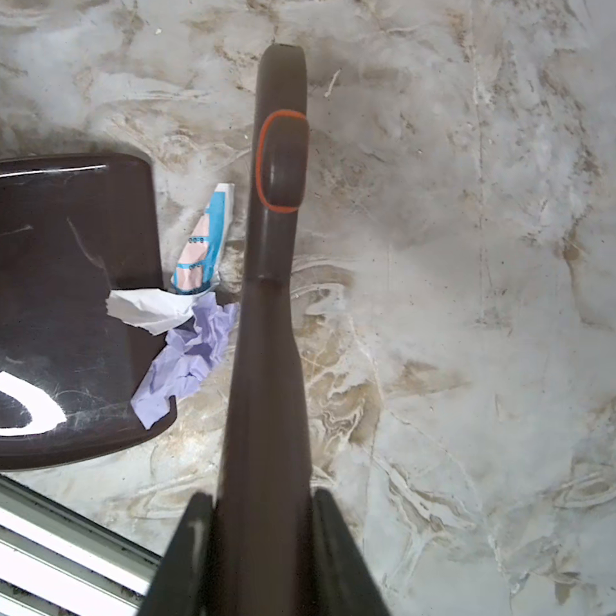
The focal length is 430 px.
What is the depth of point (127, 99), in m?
0.26
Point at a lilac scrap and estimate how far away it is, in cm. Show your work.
Position in the image: (190, 354)
Edges: (164, 346), (205, 376)
Span in the image = √((205 - 164)² + (376 - 346)²) = 51 px
Actual span ≈ 3.1 cm
Depth = focal length × actual span / span in the image = 430 × 3.1 / 51 = 26.1 cm
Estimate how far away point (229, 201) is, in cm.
27.6
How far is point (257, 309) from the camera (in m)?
0.14
